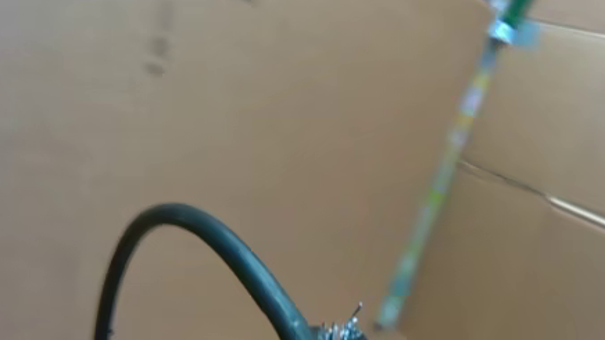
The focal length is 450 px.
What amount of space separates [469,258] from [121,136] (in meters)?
0.752

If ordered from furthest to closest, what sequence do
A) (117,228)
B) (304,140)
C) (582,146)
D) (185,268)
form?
(582,146), (304,140), (185,268), (117,228)

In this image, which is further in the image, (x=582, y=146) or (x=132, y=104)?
(x=582, y=146)

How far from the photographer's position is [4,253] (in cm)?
45.7

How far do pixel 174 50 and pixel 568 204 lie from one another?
2.417 ft

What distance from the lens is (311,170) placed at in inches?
27.47

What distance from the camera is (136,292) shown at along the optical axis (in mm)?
571

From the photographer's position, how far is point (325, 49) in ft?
2.069

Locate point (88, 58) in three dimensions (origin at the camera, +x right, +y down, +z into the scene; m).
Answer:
(-0.200, -0.104, 0.446)

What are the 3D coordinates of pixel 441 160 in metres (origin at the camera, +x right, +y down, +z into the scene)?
(0.302, -0.021, 0.955)

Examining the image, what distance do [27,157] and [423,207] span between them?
29.97 inches

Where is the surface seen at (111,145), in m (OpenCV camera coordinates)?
(-0.197, -0.025, 0.488)

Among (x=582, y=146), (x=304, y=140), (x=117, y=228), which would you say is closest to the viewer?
(x=117, y=228)

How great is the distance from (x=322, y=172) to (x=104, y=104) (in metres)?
0.344

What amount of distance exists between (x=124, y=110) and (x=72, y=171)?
0.079 meters

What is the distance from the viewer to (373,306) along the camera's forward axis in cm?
99.5

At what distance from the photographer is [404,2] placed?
70.3 centimetres

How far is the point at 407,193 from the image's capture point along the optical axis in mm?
909

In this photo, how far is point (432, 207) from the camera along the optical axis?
1.009 metres

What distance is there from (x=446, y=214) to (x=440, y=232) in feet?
0.143

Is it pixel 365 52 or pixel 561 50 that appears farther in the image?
pixel 561 50

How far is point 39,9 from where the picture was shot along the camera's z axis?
40.9cm

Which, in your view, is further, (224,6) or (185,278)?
(185,278)
